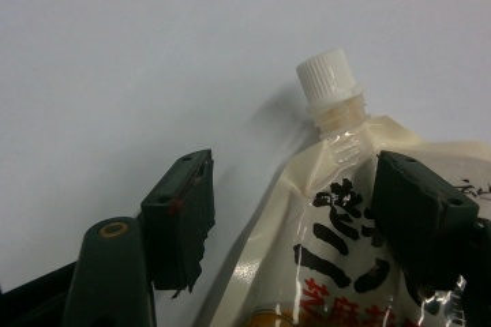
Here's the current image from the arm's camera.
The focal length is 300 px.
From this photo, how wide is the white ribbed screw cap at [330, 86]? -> 0.017m
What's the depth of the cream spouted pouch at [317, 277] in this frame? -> 0.083m
